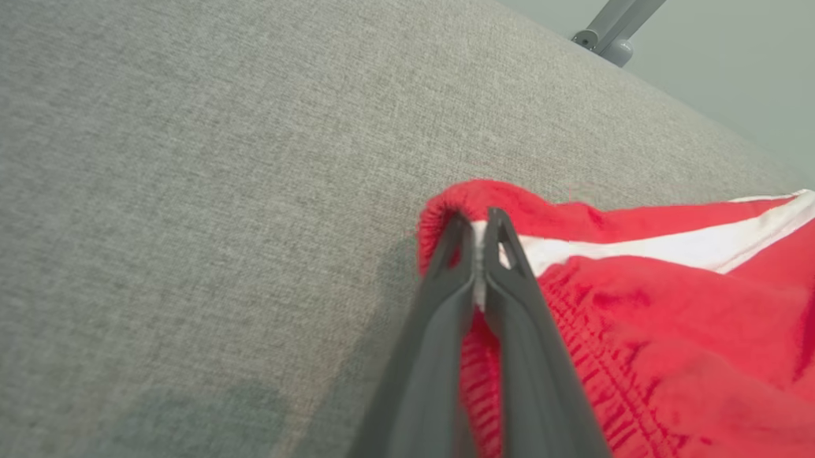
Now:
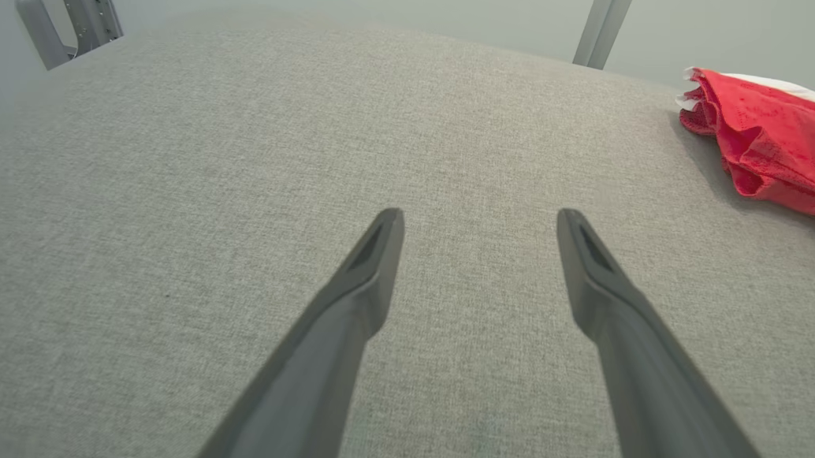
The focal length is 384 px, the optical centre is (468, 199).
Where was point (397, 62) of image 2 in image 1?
[233, 101]
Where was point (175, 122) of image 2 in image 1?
out of view
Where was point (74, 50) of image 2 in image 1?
out of view
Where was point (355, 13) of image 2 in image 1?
out of view
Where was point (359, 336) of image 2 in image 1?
on the gripper
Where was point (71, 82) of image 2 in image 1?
out of view
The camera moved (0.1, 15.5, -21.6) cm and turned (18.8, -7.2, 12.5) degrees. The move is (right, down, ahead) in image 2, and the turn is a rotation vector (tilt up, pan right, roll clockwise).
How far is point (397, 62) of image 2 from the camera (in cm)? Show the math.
Match in image 1: (233, 101)
Lens distortion: small
Without the rotation = (233, 101) rotated by (-18.8, 7.2, -12.5) degrees = (295, 275)
Parallax in y = 275 − 62 = 213 px
Pixels from centre = 275 − 199 = 76 px
Depth = (focal length × move down − pixels from centre × move ahead) / parallax = (384 × 15.5 − 76 × (-21.6)) / 213 = (5952 − (-1641.6)) / 213 = 7593.6 / 213 = 35.7 cm
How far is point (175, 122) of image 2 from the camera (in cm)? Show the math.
Match in image 1: out of view, so can't triangulate
Estimated depth ≈ 24.4 cm
